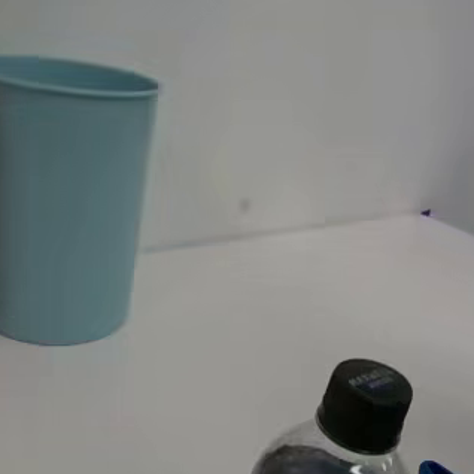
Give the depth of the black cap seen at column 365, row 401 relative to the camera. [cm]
Close to 20.2 cm.

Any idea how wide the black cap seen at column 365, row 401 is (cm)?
Something like 2.9 cm.

